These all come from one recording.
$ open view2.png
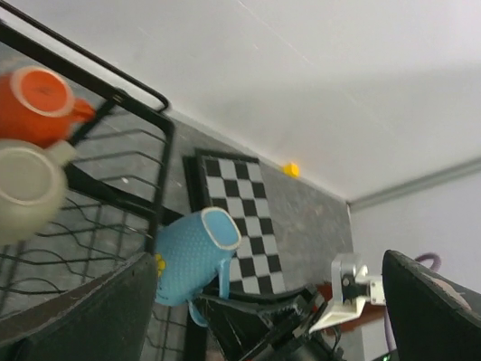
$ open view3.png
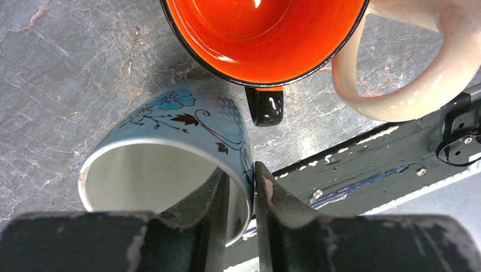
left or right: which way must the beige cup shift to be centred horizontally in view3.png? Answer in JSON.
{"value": "left"}
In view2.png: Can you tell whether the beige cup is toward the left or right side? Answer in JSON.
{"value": "left"}
